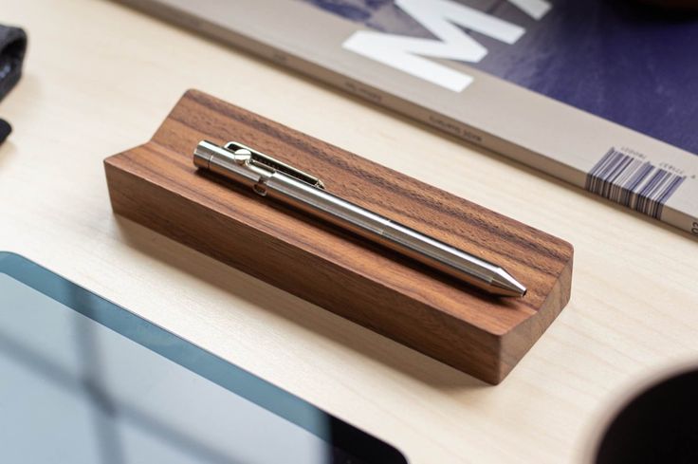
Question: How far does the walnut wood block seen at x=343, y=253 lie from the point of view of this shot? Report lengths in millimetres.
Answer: 539 mm

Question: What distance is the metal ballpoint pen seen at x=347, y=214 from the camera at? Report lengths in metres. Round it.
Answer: 0.54 m

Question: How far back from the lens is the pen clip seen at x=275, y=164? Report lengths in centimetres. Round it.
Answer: 57 cm

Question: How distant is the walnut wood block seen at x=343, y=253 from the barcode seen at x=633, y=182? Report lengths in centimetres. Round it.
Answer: 12 cm

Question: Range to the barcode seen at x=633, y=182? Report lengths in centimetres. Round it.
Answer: 58 cm

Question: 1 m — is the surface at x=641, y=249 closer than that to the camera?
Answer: Yes

